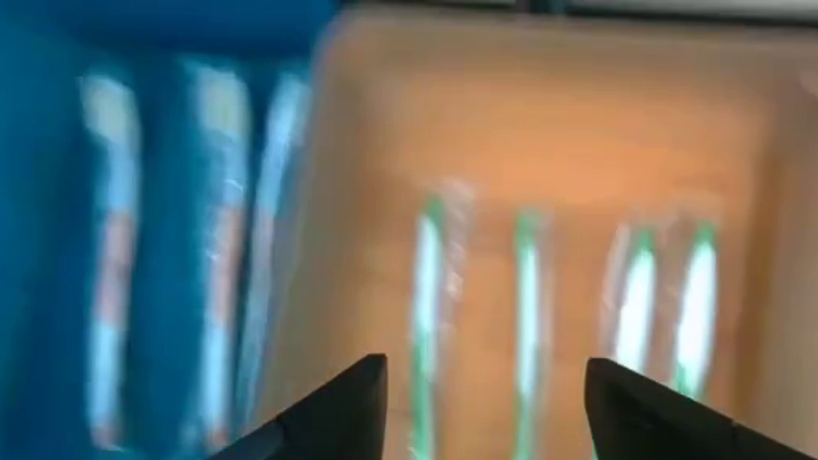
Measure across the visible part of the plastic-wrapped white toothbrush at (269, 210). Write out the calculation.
True span: about 16.3 cm
Edge pixels: (236, 407), (294, 71)
Apparent span = sqrt((294 - 236)^2 + (407 - 71)^2) = 341 px
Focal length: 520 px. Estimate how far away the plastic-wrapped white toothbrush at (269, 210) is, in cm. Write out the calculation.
Distance = focal length * true span / apparent span = 520 * 16.3 / 341 = 24.9 cm
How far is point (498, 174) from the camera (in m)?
0.237
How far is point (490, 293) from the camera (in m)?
0.232
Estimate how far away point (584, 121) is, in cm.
22.8
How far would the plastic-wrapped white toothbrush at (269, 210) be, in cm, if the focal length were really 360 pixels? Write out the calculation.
Distance = focal length * true span / apparent span = 360 * 16.3 / 341 = 17.2 cm
